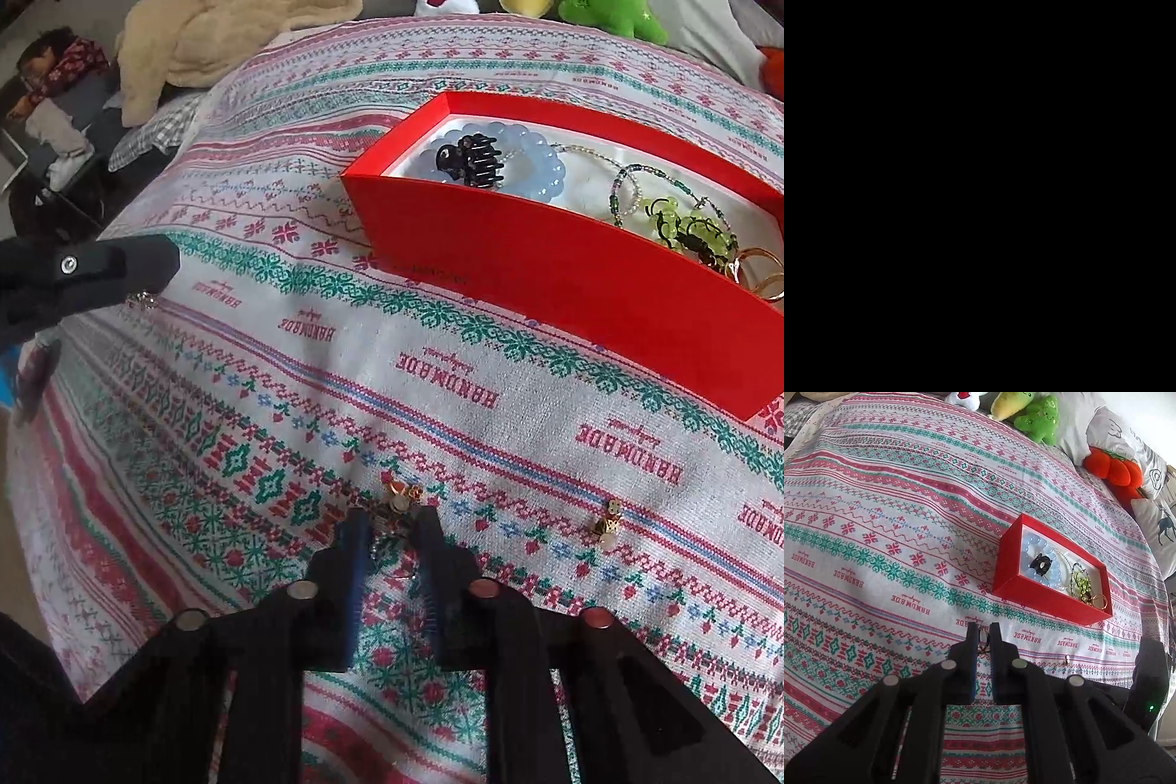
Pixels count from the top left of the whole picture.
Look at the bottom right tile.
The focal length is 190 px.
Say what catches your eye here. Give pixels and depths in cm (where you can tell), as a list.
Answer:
- small ring (983, 637)
- red box (1051, 600): 20.1 cm
- bed (869, 542): 15.8 cm

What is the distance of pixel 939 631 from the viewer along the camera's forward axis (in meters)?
0.17

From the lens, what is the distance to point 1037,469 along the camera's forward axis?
33.1 cm

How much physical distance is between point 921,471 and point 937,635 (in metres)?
0.23

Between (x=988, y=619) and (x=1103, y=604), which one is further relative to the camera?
(x=1103, y=604)

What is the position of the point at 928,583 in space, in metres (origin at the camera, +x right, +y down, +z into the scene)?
(-0.052, -0.005, 0.181)

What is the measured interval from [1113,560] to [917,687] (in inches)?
19.47

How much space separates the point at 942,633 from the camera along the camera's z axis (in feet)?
0.57

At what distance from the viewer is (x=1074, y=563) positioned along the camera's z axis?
0.25 m

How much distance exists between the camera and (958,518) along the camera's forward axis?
8.98 inches

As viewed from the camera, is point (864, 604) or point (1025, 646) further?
point (1025, 646)

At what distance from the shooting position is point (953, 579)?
7.93 inches

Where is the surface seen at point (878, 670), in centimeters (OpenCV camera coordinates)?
(-9.2, 7.5, 13.7)

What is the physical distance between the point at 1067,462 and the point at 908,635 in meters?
0.73

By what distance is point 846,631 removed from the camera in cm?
13.4

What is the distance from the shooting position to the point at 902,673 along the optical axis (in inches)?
5.75

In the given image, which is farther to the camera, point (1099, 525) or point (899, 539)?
point (1099, 525)

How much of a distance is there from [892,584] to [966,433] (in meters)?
0.35
